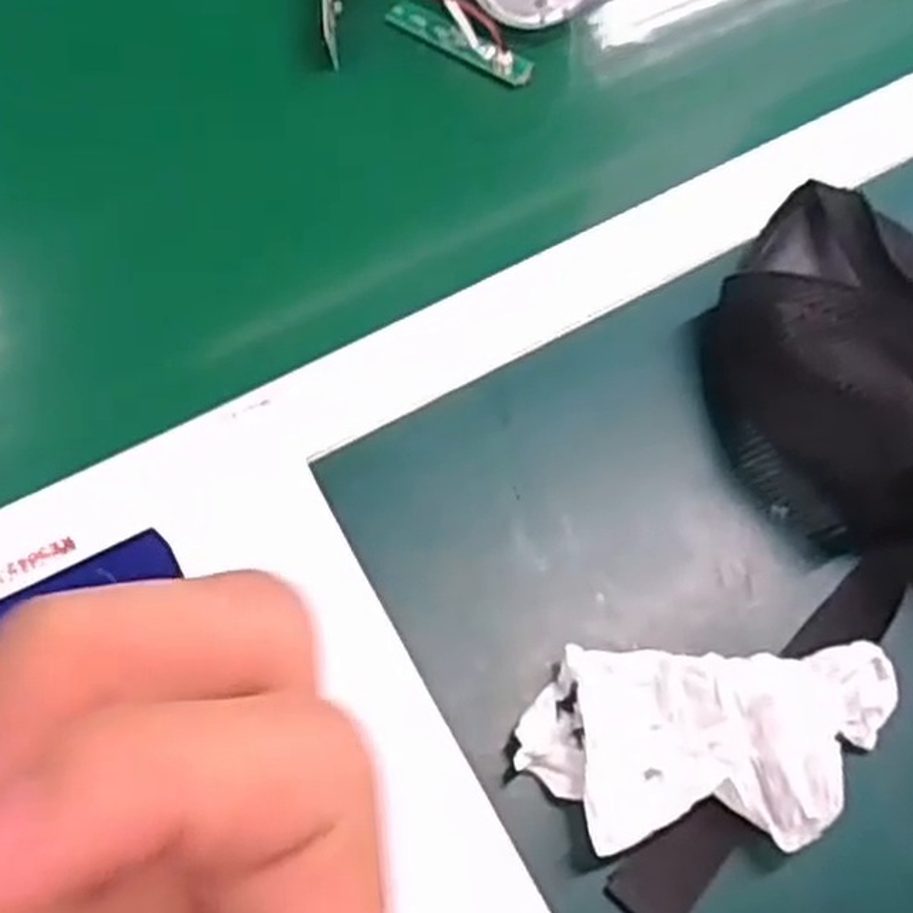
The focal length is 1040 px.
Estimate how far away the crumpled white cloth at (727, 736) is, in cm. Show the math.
Endpoints: (513, 731), (884, 727)
True size ≈ 13.2 cm
Apparent size = √((884 - 513)² + (731 - 727)²) = 371 px
Distance from the camera = focal length × true size / apparent size = 1040 × 13.2 / 371 = 37.0 cm
